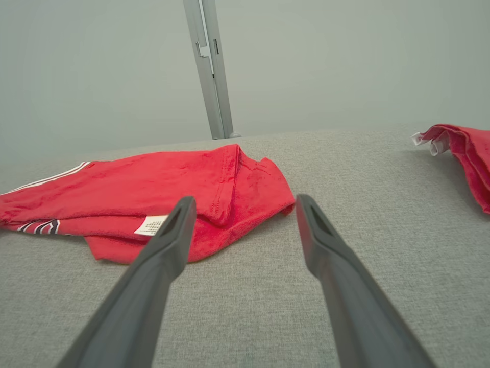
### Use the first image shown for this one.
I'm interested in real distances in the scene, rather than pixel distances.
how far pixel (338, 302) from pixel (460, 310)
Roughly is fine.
169 mm

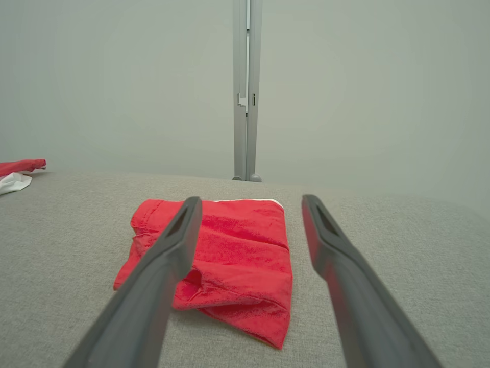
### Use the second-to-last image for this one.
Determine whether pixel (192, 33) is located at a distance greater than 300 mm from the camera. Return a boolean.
true

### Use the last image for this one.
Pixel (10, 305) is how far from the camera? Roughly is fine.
241 mm

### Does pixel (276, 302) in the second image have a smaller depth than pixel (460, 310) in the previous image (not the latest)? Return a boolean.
false

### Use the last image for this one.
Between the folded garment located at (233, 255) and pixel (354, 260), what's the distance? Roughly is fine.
197 mm

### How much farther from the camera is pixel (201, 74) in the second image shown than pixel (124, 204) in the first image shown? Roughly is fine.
486 mm

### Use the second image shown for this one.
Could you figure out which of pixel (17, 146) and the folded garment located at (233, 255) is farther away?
pixel (17, 146)

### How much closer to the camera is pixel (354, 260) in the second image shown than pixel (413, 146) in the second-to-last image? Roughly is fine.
280 mm

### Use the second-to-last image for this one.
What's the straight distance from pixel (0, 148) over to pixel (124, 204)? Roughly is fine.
951 mm

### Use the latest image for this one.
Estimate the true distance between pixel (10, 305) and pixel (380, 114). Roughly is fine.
841 mm

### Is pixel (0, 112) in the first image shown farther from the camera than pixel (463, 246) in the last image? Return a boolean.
true

